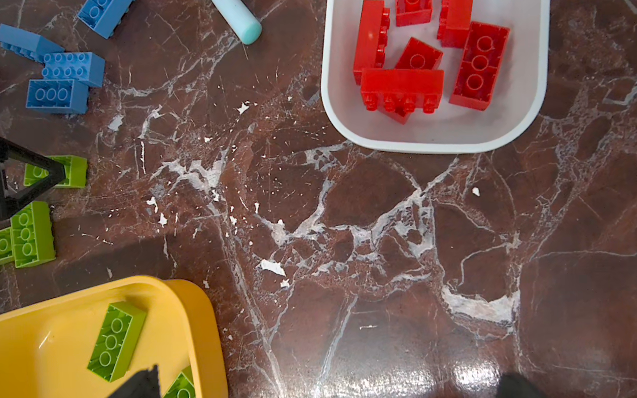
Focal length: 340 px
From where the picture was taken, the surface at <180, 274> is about 36 centimetres away.
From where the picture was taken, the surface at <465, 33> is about 29 centimetres away.
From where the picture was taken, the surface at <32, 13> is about 44 centimetres away.
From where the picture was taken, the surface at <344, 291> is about 32 centimetres away.
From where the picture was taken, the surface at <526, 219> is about 29 centimetres away.
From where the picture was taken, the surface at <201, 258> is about 36 centimetres away.
